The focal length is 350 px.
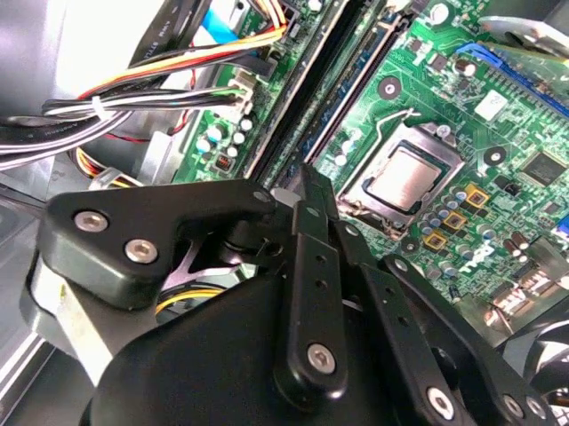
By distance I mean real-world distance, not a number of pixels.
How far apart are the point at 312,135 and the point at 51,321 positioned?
14.8cm

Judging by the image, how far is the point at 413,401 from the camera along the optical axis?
65mm

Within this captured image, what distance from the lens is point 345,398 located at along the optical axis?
0.068 metres

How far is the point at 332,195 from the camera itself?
0.153 meters

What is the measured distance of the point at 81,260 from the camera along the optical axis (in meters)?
0.069

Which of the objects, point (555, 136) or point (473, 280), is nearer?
point (555, 136)

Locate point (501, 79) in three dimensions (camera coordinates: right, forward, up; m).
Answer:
(0.111, 0.177, 0.067)

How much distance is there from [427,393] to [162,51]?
0.450 ft

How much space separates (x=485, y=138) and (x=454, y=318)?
0.129 meters

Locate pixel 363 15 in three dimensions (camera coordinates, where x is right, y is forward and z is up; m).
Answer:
(0.037, 0.163, 0.091)

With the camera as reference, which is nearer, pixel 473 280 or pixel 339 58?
pixel 339 58

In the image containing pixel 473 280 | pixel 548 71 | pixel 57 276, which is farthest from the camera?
pixel 473 280

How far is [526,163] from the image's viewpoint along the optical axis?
0.653 feet

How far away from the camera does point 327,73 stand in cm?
17.9

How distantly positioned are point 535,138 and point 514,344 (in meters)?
0.118

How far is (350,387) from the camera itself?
7.1 cm

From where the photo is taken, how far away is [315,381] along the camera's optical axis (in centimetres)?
6.0

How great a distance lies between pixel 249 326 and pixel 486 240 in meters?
0.209

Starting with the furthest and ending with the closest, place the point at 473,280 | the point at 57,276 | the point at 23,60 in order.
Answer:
1. the point at 473,280
2. the point at 23,60
3. the point at 57,276

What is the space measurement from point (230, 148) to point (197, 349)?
14.2cm

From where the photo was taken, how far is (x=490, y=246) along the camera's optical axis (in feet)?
0.761

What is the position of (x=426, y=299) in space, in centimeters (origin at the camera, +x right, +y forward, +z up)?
(4.5, 10.9, -2.8)

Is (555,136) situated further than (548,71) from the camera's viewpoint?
Yes
